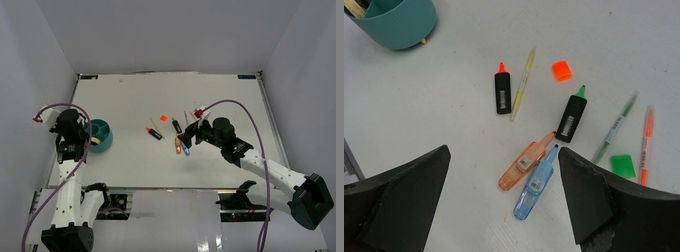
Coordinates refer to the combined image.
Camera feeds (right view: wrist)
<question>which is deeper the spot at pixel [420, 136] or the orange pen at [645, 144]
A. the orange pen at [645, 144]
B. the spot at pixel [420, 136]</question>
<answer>B</answer>
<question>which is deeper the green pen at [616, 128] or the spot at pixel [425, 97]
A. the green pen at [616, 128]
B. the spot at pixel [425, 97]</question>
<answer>B</answer>
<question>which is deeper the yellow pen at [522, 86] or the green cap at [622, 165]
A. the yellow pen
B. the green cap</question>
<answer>A</answer>
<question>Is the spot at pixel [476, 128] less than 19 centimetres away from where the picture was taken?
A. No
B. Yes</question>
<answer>A</answer>
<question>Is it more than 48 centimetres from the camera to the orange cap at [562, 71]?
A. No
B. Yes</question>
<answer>A</answer>
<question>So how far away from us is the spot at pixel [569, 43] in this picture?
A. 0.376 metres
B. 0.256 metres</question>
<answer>A</answer>
